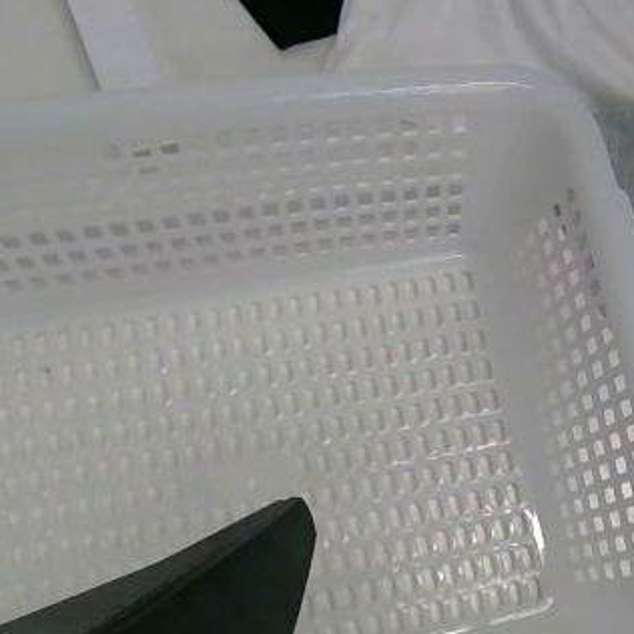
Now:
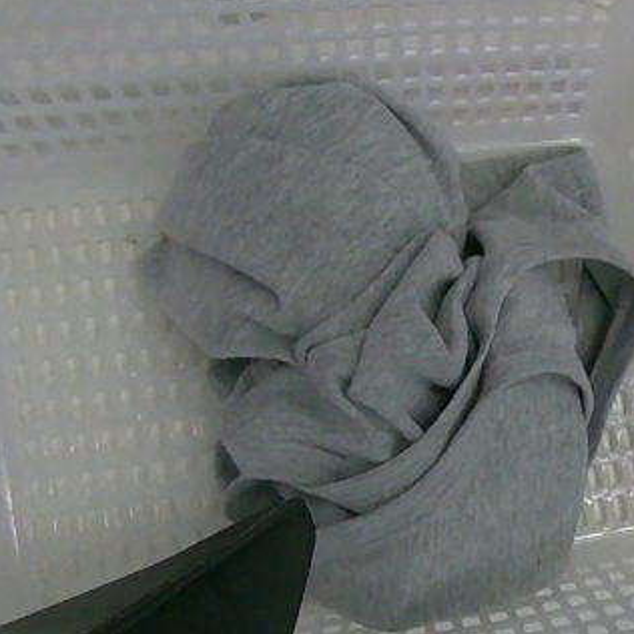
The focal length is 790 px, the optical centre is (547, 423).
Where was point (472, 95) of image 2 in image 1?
[355, 224]
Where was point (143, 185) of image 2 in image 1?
[57, 320]
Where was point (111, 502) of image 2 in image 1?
hidden
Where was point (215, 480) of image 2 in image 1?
hidden
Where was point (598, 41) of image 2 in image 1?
[462, 172]
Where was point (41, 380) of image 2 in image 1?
out of view
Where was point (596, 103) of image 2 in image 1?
[471, 223]
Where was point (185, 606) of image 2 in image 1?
on the gripper
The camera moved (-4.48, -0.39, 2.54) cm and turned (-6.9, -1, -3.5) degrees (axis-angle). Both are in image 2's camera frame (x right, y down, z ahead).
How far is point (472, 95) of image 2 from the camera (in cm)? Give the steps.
Match in image 1: (355, 224)
Lens distortion: small
With the camera's turn undone = (355, 224) rotated by (6.9, 1, 3.5) degrees = (378, 109)
Shift in x = 378 - 472 = -94 px
Pixels from centre = 378 - 547 = -169 px
Depth = (focal length · move right - pixels from centre · move ahead) / shift = (790 · (-4.48) - (-169) · 2.54) / (-94) = (-3539.2 - (-429.26)) / (-94) = -3109.94 / (-94) = 33.1 cm
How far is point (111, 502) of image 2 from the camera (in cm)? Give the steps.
Match in image 1: hidden, so can't triangulate
Depth by eye ≈ 31.9 cm
